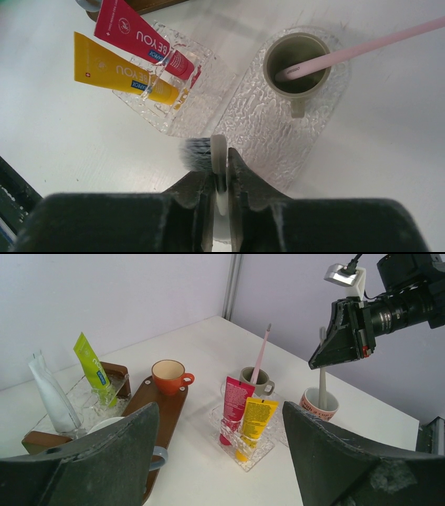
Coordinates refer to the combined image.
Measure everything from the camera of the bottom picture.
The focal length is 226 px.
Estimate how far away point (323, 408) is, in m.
0.450
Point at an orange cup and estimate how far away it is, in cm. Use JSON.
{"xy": [169, 376], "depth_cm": 45.9}
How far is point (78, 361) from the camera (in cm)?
53.5
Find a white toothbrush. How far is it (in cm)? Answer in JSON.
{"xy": [322, 380], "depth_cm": 42.3}
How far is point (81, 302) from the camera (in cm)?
47.1
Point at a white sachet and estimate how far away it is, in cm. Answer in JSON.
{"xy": [53, 396], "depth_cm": 30.6}
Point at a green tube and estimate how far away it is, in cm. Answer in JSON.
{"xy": [90, 361], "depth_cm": 36.3}
